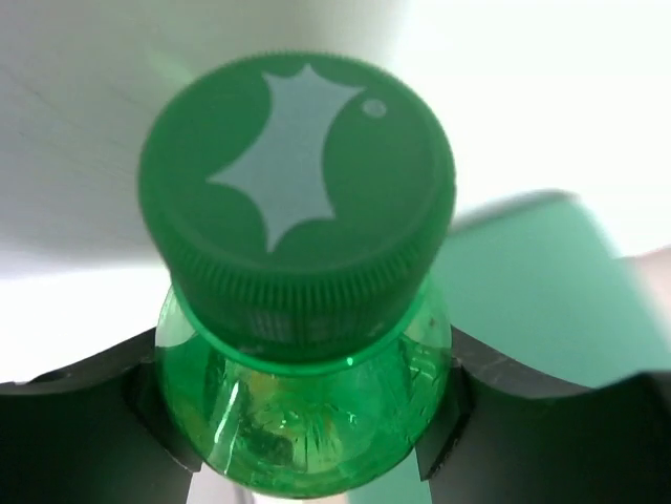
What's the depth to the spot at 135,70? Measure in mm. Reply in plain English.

The camera's distance to the spot at 135,70 comes out to 81 mm.

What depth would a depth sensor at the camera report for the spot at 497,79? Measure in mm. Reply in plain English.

Looking through the camera, the spot at 497,79 is about 118 mm away.

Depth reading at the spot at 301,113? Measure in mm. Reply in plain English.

The z-distance from the camera to the spot at 301,113 is 62 mm.

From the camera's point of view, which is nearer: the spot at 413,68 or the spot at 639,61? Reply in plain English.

Depth-wise, of the spot at 413,68 and the spot at 639,61, the nearer is the spot at 413,68.

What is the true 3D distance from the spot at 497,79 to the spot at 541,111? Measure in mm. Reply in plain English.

The direct distance between the spot at 497,79 and the spot at 541,111 works out to 35 mm.

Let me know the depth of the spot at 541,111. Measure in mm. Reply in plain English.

From the lens, the spot at 541,111 is about 143 mm away.

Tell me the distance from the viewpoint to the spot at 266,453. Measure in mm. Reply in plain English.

The photo places the spot at 266,453 at a depth of 81 mm.

